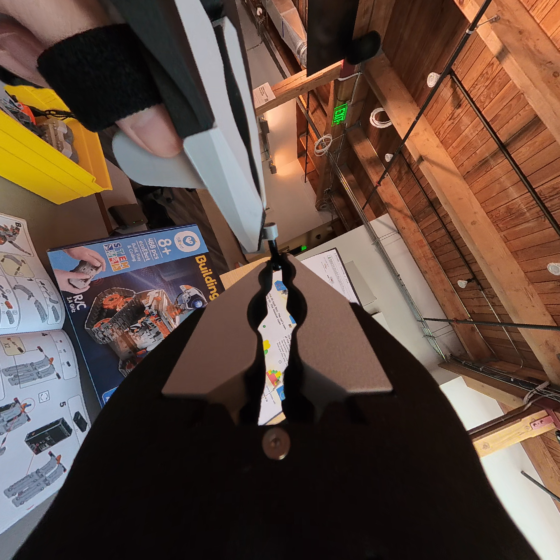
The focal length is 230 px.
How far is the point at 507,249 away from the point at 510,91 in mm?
1556

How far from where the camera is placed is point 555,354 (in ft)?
8.26

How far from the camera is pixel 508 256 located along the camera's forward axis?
2.66 meters

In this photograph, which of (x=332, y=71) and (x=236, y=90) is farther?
(x=332, y=71)

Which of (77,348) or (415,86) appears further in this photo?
(415,86)

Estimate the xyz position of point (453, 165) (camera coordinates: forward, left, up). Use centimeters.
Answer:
(285.8, -211.7, 138.9)

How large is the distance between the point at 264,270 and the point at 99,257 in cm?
36.9

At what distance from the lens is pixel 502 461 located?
353.4 centimetres

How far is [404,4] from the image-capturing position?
8.436 feet

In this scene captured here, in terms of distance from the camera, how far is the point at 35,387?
0.28 meters

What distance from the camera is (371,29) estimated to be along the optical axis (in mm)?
2836

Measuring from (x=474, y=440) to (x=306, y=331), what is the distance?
3.55 metres

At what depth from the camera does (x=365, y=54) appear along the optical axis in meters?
2.76

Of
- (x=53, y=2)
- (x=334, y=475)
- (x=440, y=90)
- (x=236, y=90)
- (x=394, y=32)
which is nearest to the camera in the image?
(x=334, y=475)

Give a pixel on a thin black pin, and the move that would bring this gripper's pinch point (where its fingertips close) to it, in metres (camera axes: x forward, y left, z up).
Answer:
(272, 249), offset (-0.015, 0.003, 0.005)

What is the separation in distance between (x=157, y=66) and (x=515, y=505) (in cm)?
591.3

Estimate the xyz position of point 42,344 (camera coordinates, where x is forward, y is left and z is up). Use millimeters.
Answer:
(302, 305, -83)

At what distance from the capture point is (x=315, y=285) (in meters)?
0.11

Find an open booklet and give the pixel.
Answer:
(30, 363)
